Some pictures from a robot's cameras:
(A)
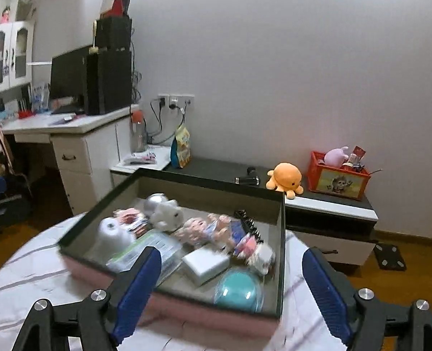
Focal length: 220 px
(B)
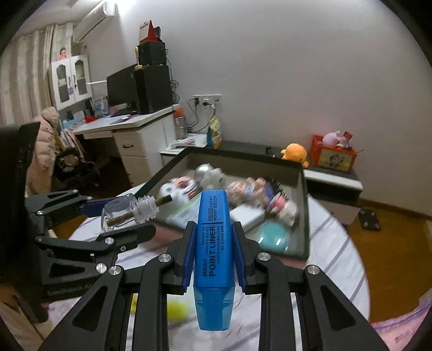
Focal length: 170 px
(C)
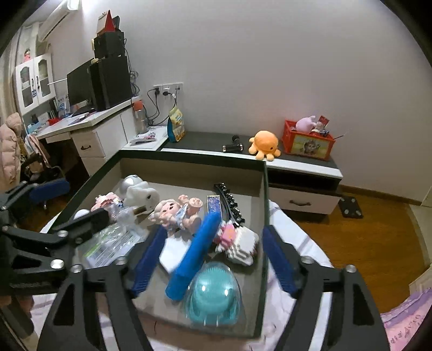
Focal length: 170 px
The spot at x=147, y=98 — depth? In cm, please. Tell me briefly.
Estimated at 109.8 centimetres.

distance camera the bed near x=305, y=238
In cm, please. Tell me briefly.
Approximately 19.7 centimetres.

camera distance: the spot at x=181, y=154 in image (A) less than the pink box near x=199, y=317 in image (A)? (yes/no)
no

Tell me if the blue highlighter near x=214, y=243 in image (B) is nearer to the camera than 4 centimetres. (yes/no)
no

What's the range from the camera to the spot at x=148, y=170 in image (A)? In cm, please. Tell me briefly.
Around 41.3 centimetres.

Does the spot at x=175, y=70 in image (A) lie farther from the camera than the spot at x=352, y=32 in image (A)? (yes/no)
yes

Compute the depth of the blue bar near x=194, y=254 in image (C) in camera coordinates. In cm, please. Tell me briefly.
The blue bar near x=194, y=254 in image (C) sits about 15.1 centimetres away.

